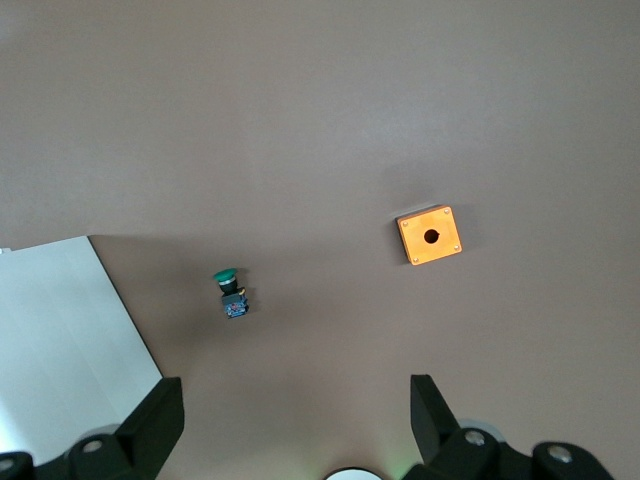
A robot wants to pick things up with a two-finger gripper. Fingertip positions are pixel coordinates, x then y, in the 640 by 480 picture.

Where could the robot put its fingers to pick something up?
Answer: [[219, 294], [250, 286]]

